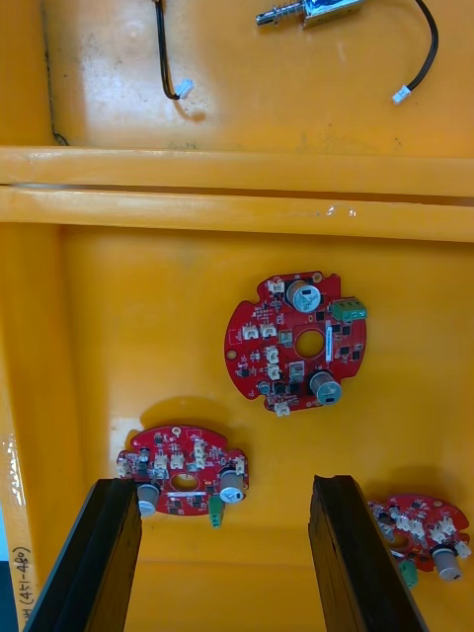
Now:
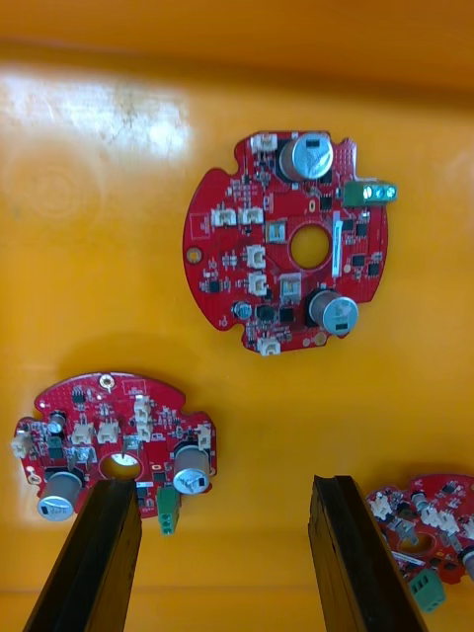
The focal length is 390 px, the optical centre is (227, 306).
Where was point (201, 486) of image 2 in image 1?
[238, 498]
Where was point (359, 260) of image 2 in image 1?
[346, 350]
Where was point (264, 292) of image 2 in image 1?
[278, 377]
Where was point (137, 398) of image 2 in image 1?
[196, 441]
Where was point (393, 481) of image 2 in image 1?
[375, 497]
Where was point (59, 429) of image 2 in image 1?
[146, 459]
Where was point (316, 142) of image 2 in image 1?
[309, 291]
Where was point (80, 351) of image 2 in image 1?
[157, 407]
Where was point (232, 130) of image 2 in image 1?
[255, 270]
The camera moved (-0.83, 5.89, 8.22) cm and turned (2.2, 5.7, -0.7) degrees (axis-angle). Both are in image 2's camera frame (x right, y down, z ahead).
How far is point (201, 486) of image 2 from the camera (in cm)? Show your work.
In image 1: (238, 498)
Lens distortion: small
With the camera's turn undone = (238, 498) rotated by (-2.2, -5.7, 0.7) degrees = (196, 517)
Parallax in y = 517 − 486 = 31 px
Pixels from centre = 517 − 306 = 211 px
Depth = (focal length × move down − pixels from centre × move ahead) / parallax = (390 × 5.89 − 211 × 8.22) / 31 = (2297.1 − 1734.42) / 31 = 562.68 / 31 = 18.2 cm
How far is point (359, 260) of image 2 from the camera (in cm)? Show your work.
In image 1: (346, 350)
Lens distortion: small
With the camera's turn undone = (346, 350) rotated by (-2.2, -5.7, 0.7) degrees = (305, 365)
Parallax in y = 365 − 260 = 105 px
Pixels from centre = 365 − 306 = 59 px
Depth = (focal length × move down − pixels from centre × move ahead) / parallax = (390 × 5.89 − 59 × 8.22) / 105 = (2297.1 − 484.98) / 105 = 1812.12 / 105 = 17.3 cm
